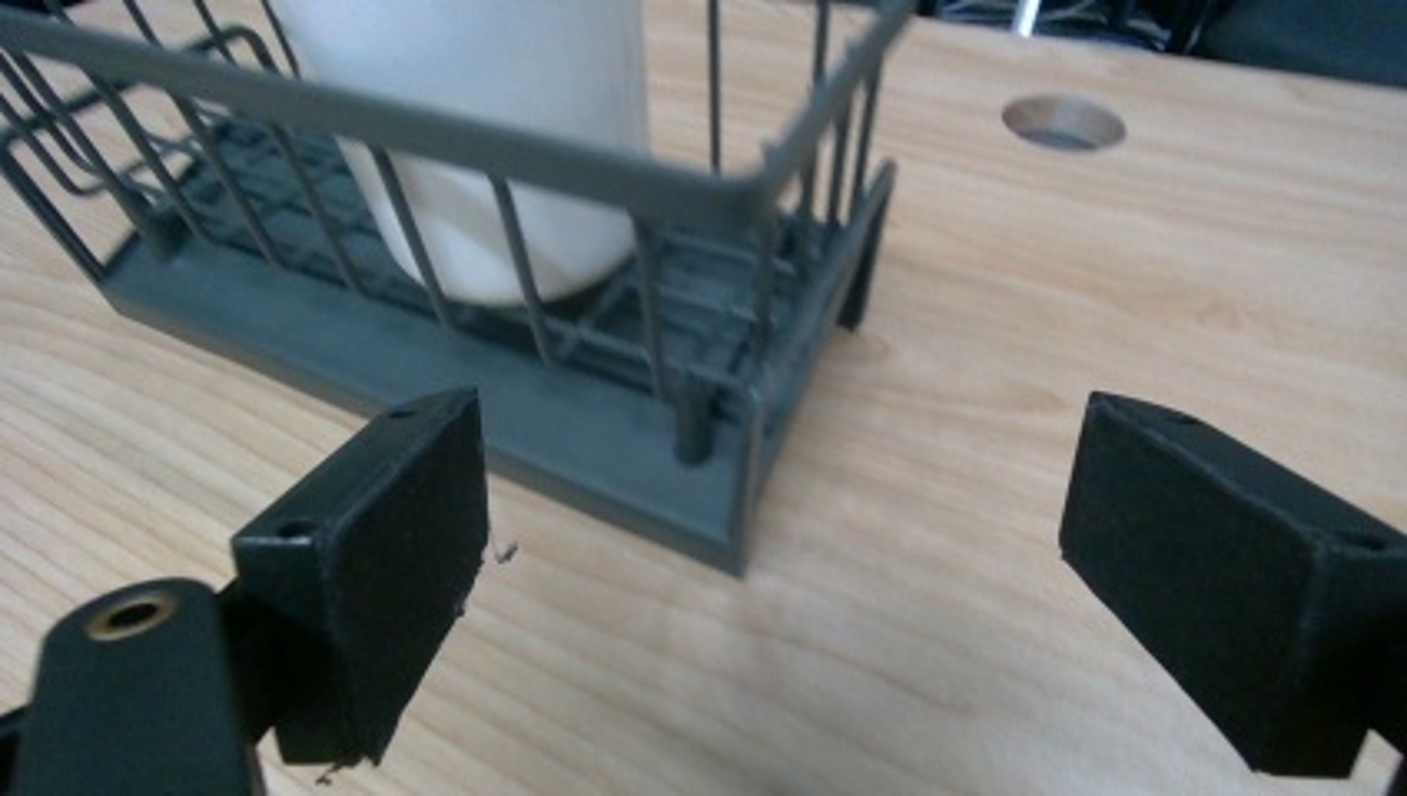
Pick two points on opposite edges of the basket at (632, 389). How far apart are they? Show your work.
True size ≈ 24.1 cm
Edges: (97, 286), (867, 286)
Size in pixels = 867 - 97 = 770 px
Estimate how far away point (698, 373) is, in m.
0.15
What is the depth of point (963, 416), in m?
0.20
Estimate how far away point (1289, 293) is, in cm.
22.9
